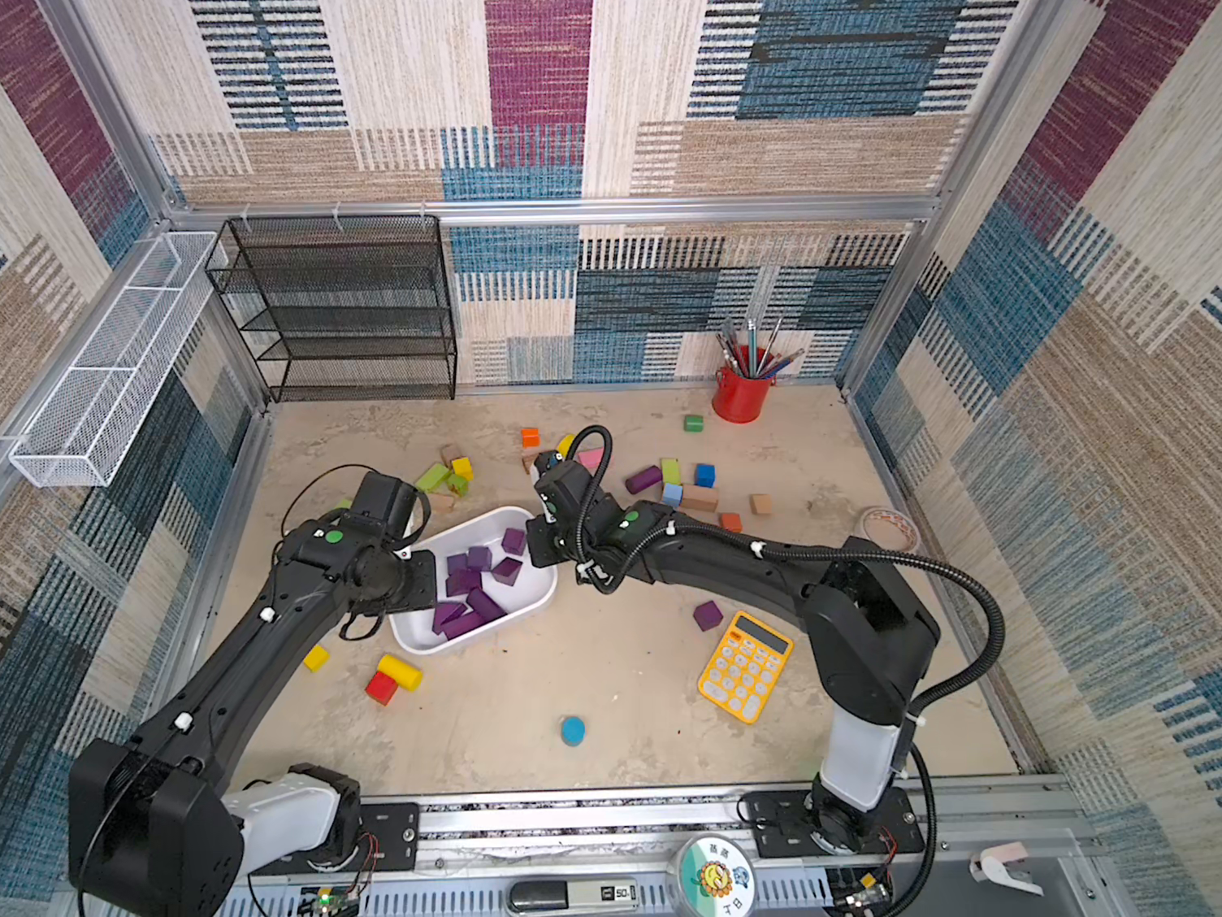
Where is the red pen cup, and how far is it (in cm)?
(739, 400), 116.8 cm
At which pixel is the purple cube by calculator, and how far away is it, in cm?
(708, 619), 90.7 cm
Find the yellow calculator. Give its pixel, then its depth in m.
(743, 674), 0.862 m
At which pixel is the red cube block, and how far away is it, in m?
(382, 688), 0.859 m
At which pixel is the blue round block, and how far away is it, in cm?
(574, 730), 81.3 cm
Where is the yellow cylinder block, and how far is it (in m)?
(411, 678), 0.855 m
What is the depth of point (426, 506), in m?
0.68
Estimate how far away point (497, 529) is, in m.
0.95
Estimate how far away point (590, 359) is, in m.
1.23
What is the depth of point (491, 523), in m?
0.95
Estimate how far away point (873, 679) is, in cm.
47.5
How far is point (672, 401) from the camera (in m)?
1.22
